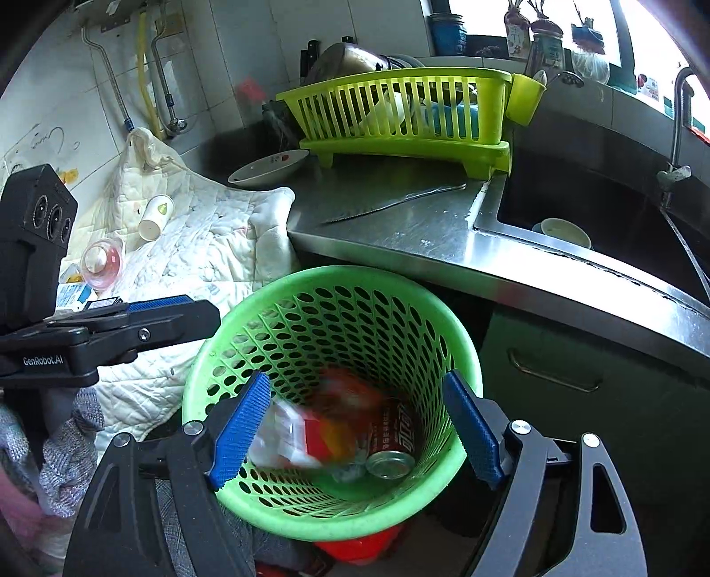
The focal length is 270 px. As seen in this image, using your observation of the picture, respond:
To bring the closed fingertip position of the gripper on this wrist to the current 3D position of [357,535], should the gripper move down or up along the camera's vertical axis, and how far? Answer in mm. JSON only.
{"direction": "down", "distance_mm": 107}

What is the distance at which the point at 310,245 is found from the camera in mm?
326

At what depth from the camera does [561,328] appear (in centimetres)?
20.6

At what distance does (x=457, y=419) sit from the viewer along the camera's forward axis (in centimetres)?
9.6

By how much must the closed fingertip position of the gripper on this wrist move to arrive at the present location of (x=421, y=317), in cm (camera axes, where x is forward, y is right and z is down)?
(13.3, 6.5, -2.2)

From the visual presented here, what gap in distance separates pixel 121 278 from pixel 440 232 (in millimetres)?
497

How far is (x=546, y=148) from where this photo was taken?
1.408 ft

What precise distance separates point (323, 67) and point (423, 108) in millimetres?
220

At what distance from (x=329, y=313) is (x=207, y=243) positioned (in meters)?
0.197

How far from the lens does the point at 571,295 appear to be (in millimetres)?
185

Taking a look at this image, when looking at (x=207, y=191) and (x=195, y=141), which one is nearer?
(x=207, y=191)

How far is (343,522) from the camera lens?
0.426ft

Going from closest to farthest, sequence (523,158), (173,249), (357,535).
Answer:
(357,535)
(173,249)
(523,158)

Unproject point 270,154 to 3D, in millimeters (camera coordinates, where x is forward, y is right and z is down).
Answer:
(690, -244, -433)

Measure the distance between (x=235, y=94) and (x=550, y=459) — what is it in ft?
2.899

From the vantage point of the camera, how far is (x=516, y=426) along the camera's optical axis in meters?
0.070

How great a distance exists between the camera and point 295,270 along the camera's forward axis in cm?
34.7

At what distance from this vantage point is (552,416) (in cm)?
25.7

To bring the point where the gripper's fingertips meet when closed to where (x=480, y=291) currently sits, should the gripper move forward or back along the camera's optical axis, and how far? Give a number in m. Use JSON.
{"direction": "forward", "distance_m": 0.109}

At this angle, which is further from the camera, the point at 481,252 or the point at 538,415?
the point at 538,415

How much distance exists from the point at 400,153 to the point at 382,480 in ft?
1.630

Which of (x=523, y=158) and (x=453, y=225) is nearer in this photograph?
(x=453, y=225)

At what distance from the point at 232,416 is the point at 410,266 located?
0.730ft

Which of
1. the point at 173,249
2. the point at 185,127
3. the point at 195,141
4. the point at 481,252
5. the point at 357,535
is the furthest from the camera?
the point at 195,141

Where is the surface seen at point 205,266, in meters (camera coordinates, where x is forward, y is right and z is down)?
(0.311, -0.190, -0.045)

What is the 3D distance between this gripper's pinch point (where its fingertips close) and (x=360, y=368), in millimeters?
282

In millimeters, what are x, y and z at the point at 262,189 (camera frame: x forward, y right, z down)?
(469, -174, -214)
